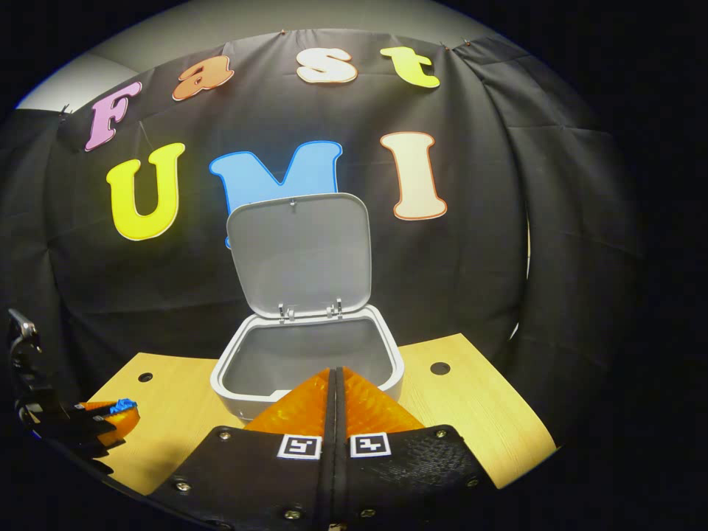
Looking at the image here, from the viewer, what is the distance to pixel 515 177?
0.64 meters

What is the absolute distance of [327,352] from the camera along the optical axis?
0.38 meters

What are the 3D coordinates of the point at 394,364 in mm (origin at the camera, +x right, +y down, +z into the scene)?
(44, 117, 226)

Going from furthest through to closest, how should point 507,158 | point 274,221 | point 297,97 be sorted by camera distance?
point 507,158 → point 297,97 → point 274,221

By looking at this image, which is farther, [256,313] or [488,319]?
[488,319]

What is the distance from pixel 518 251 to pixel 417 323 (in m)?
0.47

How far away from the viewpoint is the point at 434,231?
67.2cm

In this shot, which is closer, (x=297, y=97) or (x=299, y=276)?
(x=299, y=276)

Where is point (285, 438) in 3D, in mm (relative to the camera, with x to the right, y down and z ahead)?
(-22, 67, 58)

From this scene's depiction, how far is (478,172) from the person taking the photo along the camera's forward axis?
0.64 meters

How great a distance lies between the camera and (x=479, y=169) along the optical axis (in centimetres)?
63.9

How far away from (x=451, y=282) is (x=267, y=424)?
0.73 meters

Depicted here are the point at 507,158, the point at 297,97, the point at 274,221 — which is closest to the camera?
the point at 274,221

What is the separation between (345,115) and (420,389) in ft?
2.79

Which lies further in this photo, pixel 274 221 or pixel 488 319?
pixel 488 319

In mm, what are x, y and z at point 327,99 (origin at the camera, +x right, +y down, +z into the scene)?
(-63, -553, 529)

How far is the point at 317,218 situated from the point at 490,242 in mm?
636

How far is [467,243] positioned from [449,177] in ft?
0.79

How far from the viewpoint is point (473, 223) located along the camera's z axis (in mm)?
679

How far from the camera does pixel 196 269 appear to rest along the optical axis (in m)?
0.56

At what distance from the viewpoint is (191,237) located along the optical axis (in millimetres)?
541

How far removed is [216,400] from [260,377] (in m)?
0.25

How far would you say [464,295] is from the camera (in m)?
0.73
